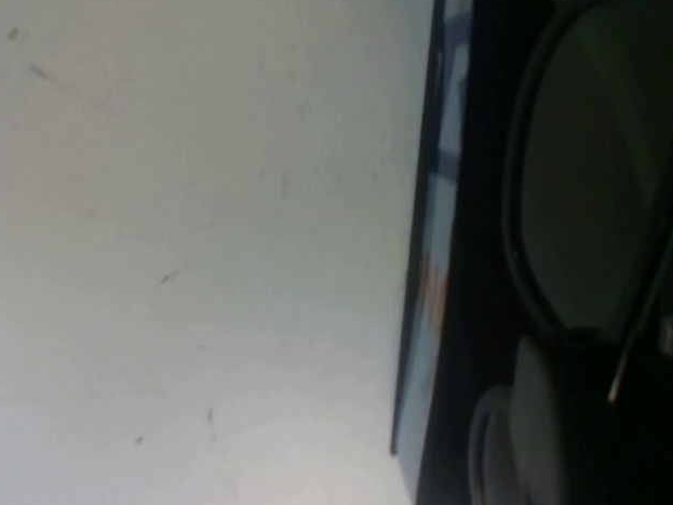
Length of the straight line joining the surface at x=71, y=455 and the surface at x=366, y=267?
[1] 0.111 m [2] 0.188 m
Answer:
1
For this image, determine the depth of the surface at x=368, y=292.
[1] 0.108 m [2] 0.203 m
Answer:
2
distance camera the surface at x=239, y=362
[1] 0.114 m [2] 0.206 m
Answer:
2
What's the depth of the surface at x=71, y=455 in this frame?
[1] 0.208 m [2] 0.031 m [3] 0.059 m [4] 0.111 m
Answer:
1
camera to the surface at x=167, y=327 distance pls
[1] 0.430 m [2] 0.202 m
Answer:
2
